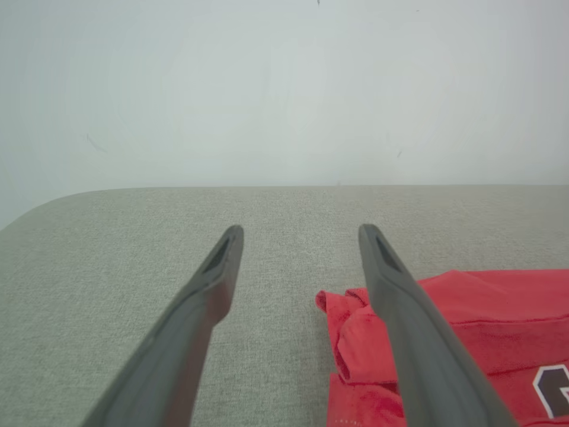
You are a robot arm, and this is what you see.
Less than 300 millimetres from the camera: is that where the surface at (480,159) is?
Options: No | Yes
Answer:
No
How distant is the surface at (409,69) from the surface at (290,27)?
Options: 364 millimetres | 223 millimetres
Answer:
223 millimetres
Order the surface at (139,186) and the surface at (536,187) by distance to the camera: which is closest?
Options: the surface at (536,187) | the surface at (139,186)
Answer:
the surface at (536,187)
